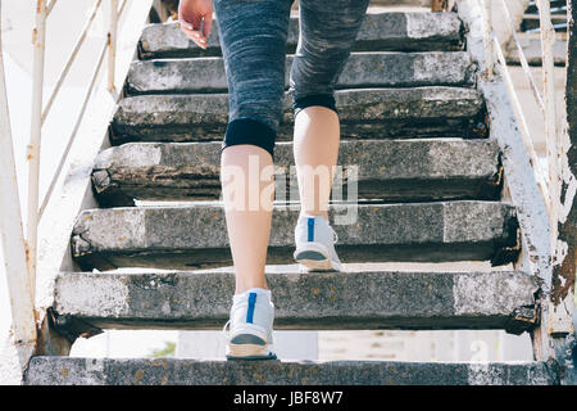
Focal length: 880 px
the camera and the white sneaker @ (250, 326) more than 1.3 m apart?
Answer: yes
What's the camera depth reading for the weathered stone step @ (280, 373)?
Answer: 1.94 m
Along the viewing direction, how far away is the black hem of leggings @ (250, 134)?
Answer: 1.82 m
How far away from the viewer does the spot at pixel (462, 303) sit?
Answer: 2.11 m
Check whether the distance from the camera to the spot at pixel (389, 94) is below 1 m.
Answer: no
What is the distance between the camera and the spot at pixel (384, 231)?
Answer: 2.30 m
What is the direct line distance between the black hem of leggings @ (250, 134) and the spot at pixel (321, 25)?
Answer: 0.34 m
